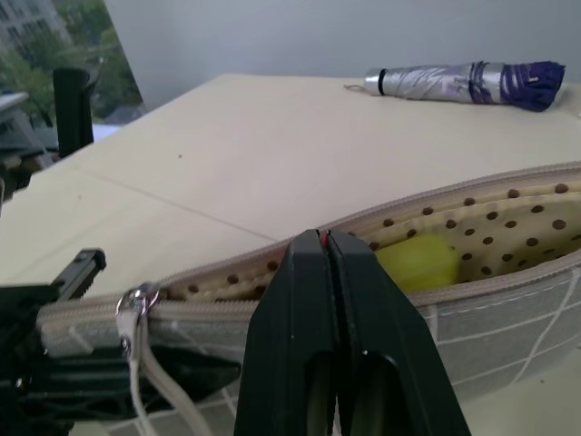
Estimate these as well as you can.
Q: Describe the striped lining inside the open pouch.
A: The lining isn't striped; it is cream with brown polka dots.
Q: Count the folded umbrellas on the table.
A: One umbrella.
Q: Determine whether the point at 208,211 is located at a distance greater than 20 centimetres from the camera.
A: Yes.
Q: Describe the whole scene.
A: Black gripper fingers reach toward an open, zippered grey pouch with a white grid pattern, and a yellow-green object is visible inside it. A folded purple and silver umbrella lies farther back on a pale table. Another black gripper-like device is at the left near the zipper pull, with greenery and buildings visible beyond the table.
